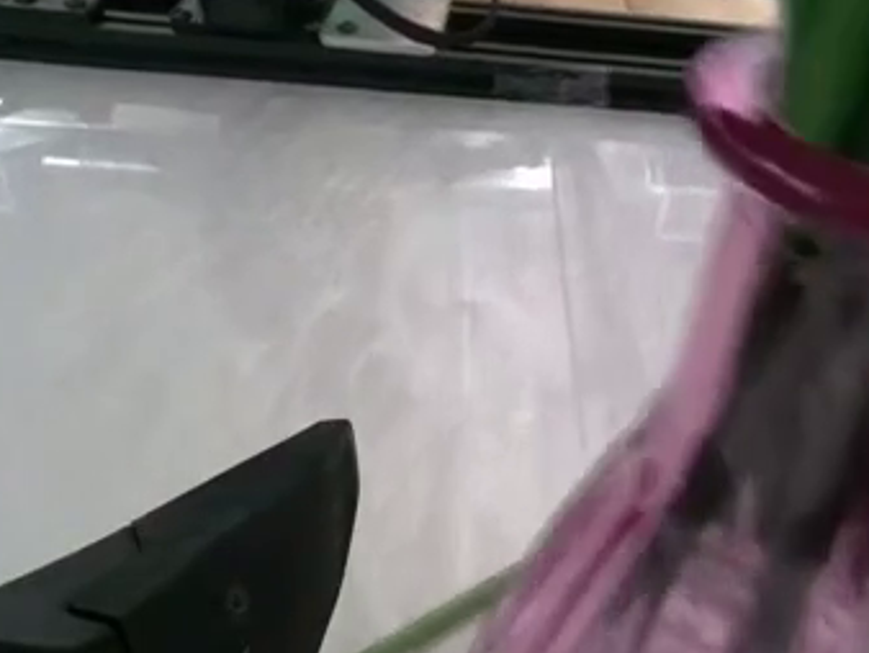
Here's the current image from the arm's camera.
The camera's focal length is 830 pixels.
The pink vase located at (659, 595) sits 0.7 in from the gripper's fingertips.
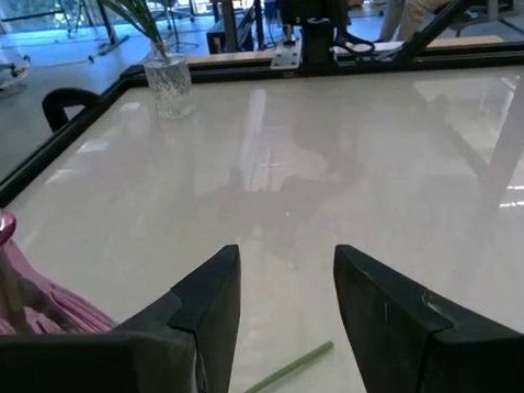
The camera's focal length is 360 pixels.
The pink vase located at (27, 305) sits 4.8 in from the gripper's fingertips.
